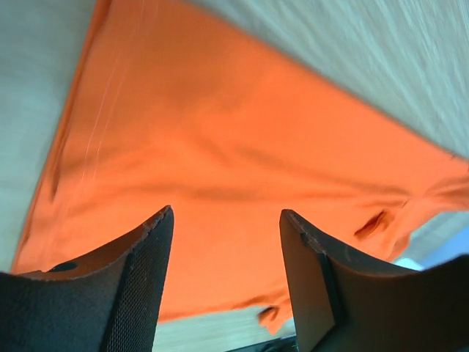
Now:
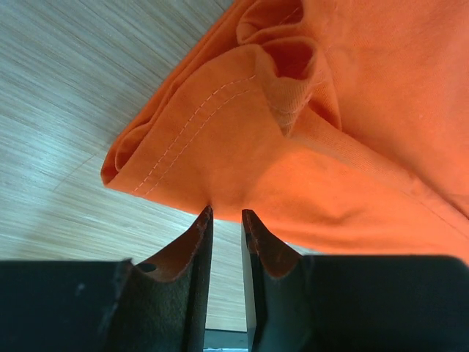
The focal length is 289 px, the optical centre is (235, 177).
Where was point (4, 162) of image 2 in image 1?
out of view
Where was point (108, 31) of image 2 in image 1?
out of view
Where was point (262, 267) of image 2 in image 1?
on the gripper
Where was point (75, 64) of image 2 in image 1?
out of view
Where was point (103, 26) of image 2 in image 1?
out of view
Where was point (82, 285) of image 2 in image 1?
on the gripper
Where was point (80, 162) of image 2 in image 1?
out of view
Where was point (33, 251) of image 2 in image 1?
out of view
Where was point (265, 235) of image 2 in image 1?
on the gripper
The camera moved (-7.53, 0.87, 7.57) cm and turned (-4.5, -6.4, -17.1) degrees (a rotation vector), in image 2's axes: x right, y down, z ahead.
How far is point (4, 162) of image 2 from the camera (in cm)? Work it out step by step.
In image 1: out of view, so can't triangulate
Estimated depth ≈ 13.1 cm
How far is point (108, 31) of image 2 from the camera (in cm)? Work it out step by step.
In image 1: out of view, so can't triangulate
Estimated depth ≈ 9.3 cm
